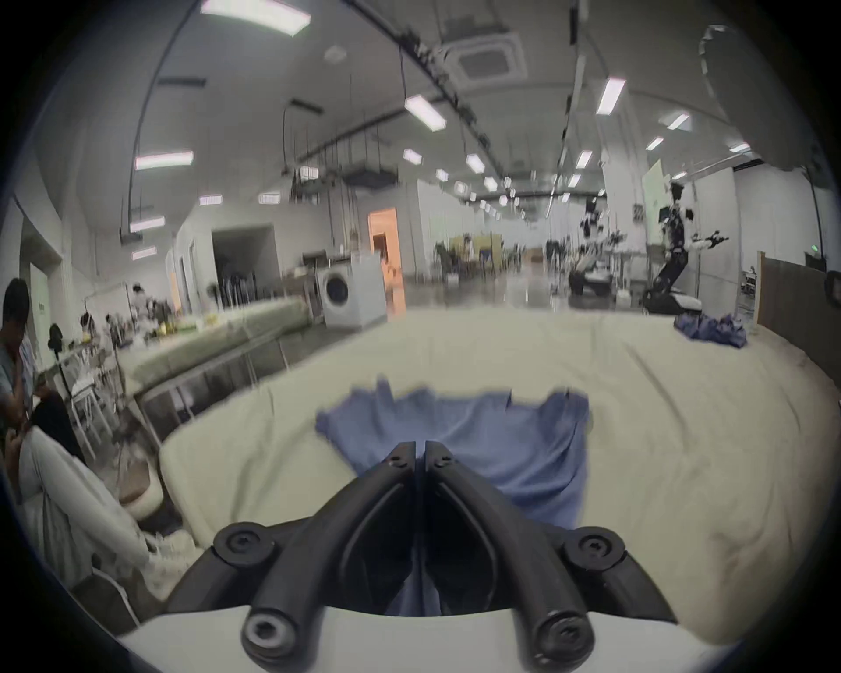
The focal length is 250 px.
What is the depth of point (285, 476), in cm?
27.8
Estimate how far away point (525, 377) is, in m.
0.48
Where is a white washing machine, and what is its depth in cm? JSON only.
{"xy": [351, 288], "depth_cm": 263.8}
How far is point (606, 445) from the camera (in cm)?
26.0
